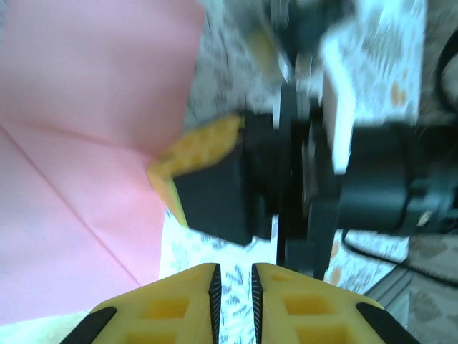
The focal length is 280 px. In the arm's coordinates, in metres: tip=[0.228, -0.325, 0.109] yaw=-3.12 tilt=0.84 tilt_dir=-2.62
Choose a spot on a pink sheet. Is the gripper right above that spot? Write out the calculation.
Pink sheet: pixel (96, 73)
Spot straight below the gripper: (122, 223)
Error right in the picture ≈ -0.011 m
Error up in the picture ≈ 0.083 m
Picture right, in the arm's axes = (cos(yaw), sin(yaw)) = (cos(-3.12), sin(-3.12)) = (-1.000, -0.022)
Picture up, in the arm's axes = (-sin(yaw), cos(yaw)) = (0.022, -1.000)
Move = error right * picture right + error up * picture up = -0.011 * (-1.000, -0.022) + 0.083 * (0.022, -1.000) = (0.013, -0.083) m
New position = tip + move = (0.228, -0.325) + (0.013, -0.083) = (0.241, -0.408) m
Length of the move = sqrt(0.013^2 + (-0.083)^2) = 0.084 m
Lined up (within 0.02 m)? 0.084 >= 0.02, so no
